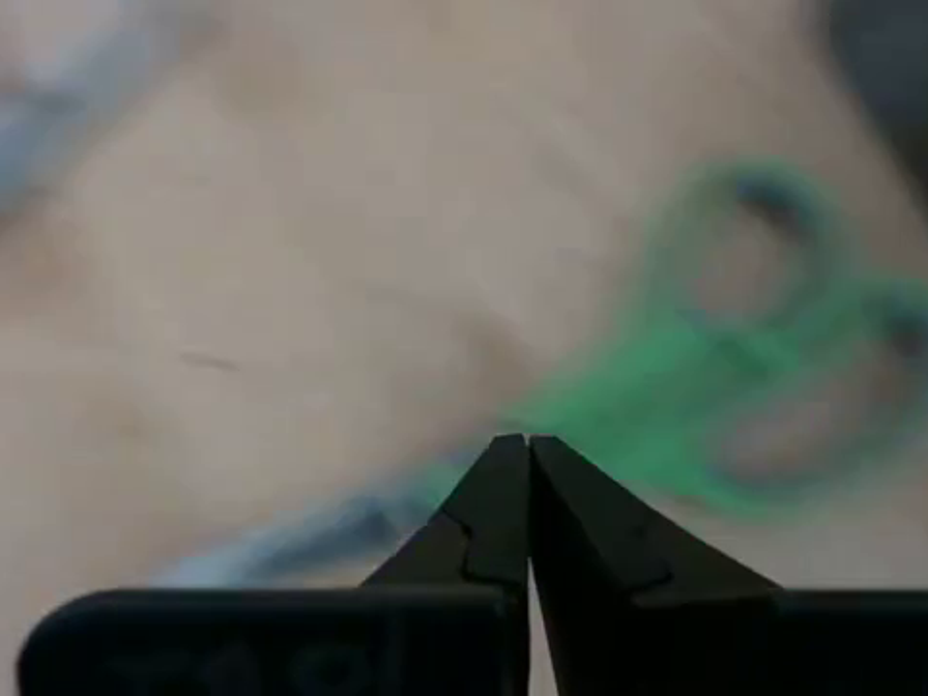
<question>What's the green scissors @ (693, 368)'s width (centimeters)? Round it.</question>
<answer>6 centimeters</answer>
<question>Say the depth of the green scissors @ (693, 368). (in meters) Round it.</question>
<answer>0.14 meters</answer>
